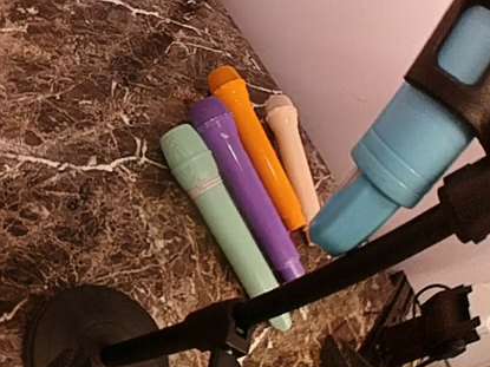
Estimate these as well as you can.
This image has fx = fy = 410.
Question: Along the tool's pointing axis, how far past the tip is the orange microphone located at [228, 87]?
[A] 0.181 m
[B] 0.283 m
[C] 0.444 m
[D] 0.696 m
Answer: C

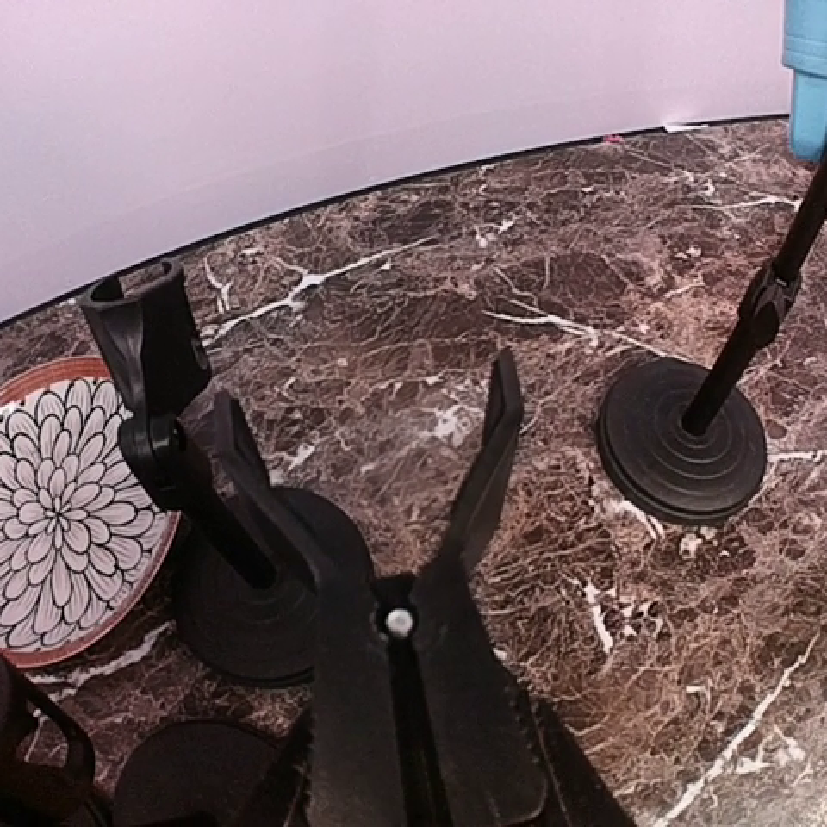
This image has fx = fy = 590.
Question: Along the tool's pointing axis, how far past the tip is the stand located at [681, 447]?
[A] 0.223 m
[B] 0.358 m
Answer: A

